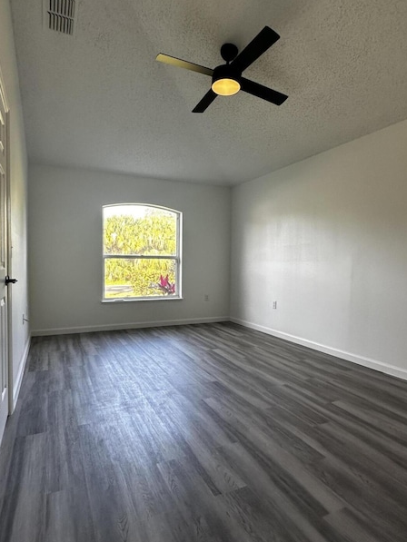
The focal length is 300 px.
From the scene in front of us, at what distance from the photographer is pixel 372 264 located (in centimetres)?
347

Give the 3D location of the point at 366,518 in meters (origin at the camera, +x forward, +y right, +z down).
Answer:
(1.38, 0.73, 1.12)

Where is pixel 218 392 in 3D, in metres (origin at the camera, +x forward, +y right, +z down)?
(2.66, 0.12, 1.09)

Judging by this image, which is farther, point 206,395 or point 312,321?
point 312,321

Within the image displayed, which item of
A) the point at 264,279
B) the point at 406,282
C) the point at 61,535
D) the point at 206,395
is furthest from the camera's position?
the point at 264,279

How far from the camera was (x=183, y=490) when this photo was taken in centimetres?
148

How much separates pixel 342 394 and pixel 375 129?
2831 millimetres

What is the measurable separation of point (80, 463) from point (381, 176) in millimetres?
3813

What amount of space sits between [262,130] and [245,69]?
1.24 m

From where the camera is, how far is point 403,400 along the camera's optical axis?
2644 mm

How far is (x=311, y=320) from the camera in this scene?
4207 mm

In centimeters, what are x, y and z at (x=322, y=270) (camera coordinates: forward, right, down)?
(406, 156, -1)

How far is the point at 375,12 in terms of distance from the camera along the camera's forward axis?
7.15 feet

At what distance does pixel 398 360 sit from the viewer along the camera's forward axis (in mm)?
3199

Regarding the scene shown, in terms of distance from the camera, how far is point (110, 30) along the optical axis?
237 cm

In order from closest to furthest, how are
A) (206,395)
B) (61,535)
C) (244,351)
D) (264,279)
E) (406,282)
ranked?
(61,535) < (206,395) < (406,282) < (244,351) < (264,279)

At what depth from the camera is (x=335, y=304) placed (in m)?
3.88

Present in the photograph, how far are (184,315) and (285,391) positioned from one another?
3138 mm

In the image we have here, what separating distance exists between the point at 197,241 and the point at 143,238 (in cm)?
104

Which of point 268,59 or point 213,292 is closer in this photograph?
point 268,59

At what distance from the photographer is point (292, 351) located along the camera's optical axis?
13.1 feet

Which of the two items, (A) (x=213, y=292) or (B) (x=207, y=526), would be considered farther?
(A) (x=213, y=292)

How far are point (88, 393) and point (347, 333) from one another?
2985 millimetres
